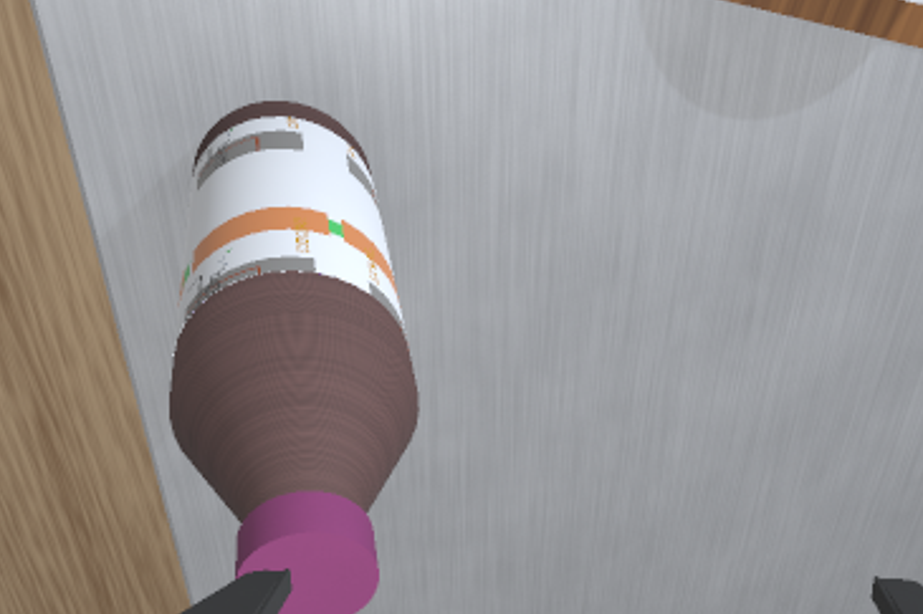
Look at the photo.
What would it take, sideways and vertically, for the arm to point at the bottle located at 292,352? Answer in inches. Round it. 3 inches to the left, 1 inch up
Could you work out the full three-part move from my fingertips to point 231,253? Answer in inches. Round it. 4 inches to the left, 1 inch up, 5 inches forward
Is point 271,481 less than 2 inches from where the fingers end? no
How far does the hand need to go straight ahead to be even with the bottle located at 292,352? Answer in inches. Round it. 3 inches
